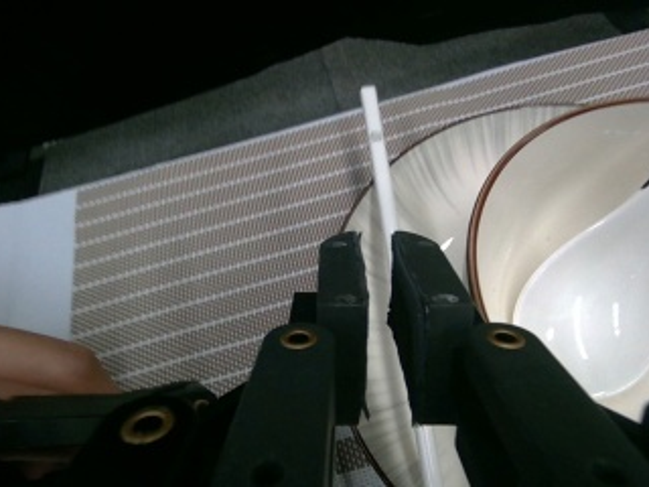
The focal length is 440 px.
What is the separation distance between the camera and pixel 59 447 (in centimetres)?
8.7

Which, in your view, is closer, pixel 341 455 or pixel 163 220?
pixel 341 455

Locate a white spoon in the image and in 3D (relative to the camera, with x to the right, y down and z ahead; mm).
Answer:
[623,274], at (95, 10, 136)

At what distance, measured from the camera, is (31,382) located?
124mm

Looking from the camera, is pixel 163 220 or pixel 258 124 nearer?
pixel 163 220

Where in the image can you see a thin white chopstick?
(382, 173)

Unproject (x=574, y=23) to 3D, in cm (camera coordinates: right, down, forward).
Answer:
(64.2, -56.4, 109.9)

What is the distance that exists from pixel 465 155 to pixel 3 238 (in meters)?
0.245

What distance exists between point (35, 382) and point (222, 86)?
114.6 cm

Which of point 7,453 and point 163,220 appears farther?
point 163,220

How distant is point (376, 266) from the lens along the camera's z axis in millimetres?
175

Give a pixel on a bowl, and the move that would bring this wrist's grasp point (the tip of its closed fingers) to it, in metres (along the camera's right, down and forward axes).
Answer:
[522, 183], offset (0.051, -0.026, 0.027)

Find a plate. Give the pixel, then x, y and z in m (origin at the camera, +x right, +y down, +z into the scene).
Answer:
(418,165), at (0.041, -0.034, 0.190)

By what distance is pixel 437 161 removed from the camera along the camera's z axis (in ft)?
0.631

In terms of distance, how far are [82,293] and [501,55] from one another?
1148mm

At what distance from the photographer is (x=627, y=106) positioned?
0.131 m

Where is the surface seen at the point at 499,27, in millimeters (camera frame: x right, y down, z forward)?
(443, -545, 1090)

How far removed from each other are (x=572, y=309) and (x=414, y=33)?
109.1 centimetres

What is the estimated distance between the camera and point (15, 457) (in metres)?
0.085

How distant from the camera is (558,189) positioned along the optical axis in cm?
15.0

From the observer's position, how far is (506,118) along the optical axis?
0.628ft
